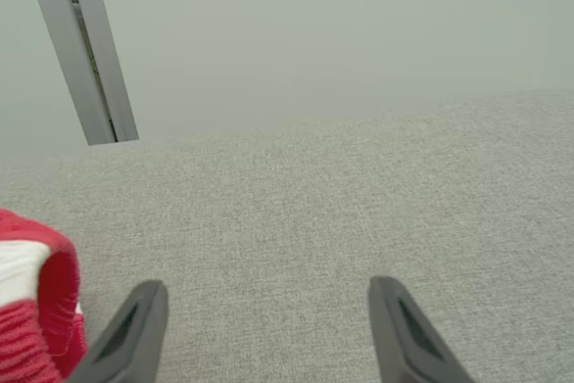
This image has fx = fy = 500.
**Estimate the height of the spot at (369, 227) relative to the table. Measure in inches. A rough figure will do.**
0in

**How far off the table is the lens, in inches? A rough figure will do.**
6in

